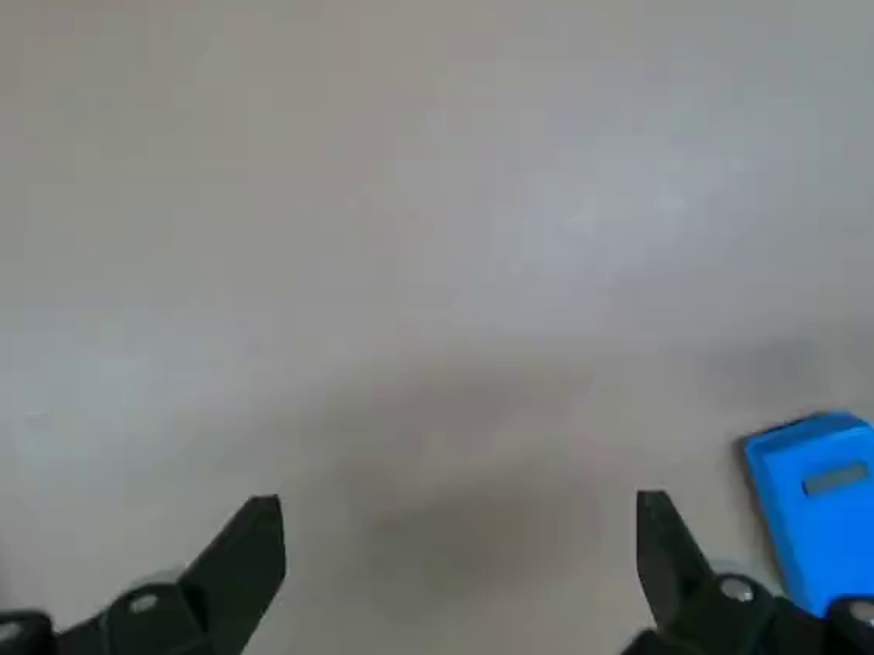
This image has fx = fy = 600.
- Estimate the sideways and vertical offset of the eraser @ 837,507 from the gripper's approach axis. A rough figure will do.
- Right 16 centimetres / down 6 centimetres.
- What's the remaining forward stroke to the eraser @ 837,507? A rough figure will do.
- 11 centimetres.
